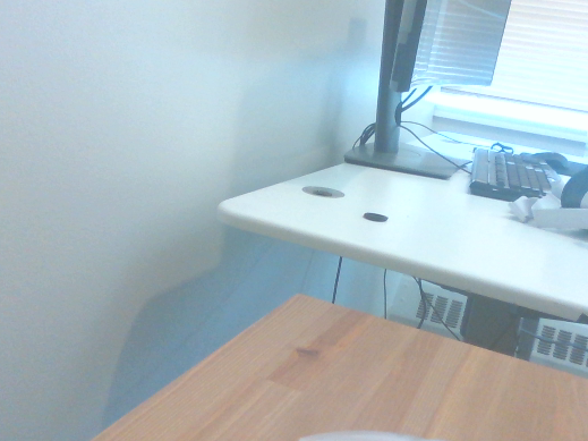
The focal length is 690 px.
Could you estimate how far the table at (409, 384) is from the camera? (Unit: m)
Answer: 0.670
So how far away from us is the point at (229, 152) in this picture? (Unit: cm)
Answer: 111.6
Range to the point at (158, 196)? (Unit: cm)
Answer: 97.8
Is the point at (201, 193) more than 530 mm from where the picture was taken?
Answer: yep
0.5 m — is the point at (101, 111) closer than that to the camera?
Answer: nope
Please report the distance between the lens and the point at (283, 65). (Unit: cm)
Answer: 120.0
